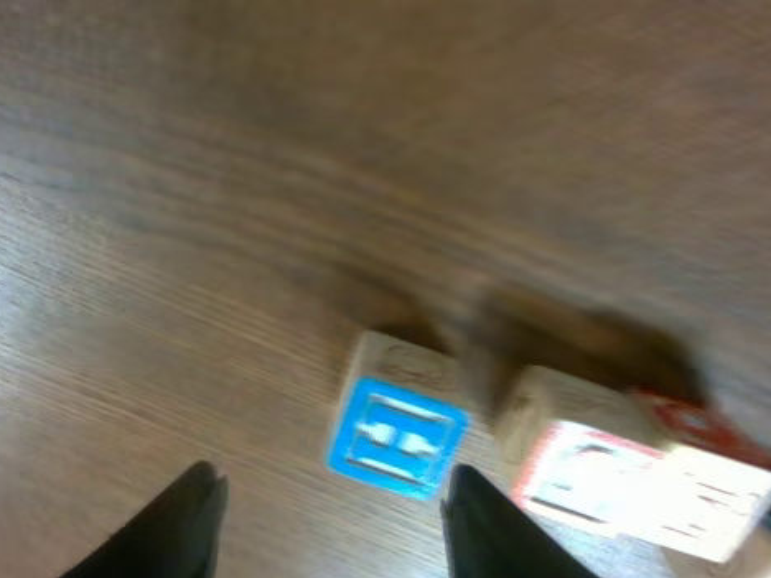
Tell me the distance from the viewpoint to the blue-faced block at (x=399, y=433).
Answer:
~5.2 inches.
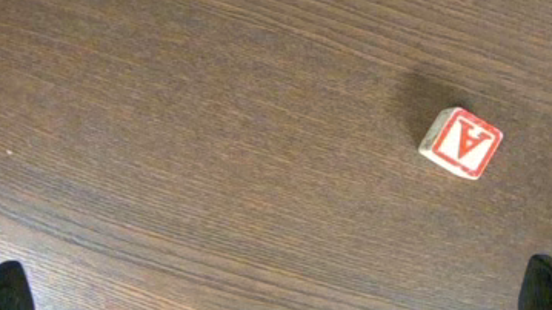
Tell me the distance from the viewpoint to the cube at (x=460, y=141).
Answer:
~10.7 inches.
